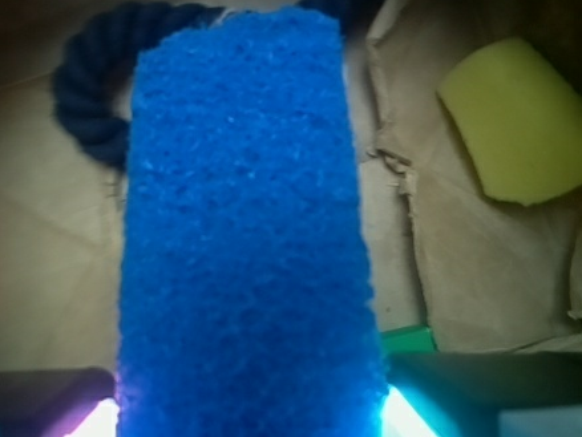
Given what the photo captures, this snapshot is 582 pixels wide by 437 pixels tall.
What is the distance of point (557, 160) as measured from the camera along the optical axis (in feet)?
0.467

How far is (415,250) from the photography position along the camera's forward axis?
6.56 inches

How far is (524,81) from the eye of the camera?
145 mm

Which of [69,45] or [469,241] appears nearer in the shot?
[69,45]

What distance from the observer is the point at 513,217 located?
173 mm

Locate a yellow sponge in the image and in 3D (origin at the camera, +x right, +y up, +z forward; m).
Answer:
[528,125], at (0.075, 0.029, 0.145)

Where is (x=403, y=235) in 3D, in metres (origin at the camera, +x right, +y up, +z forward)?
(0.043, -0.007, 0.172)

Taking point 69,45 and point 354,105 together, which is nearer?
point 69,45

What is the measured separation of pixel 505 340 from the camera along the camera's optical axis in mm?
167

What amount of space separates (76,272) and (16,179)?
4.4 cm

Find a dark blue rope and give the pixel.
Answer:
[96, 83]

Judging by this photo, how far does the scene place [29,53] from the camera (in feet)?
0.518

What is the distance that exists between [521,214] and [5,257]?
7.78 inches

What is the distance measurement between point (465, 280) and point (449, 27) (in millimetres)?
95

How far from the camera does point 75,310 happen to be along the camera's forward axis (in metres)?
0.156

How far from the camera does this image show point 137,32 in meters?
0.149

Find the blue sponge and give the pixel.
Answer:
(243, 263)

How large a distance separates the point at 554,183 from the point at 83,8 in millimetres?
175

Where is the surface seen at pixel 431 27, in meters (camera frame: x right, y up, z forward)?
(0.053, 0.071, 0.171)
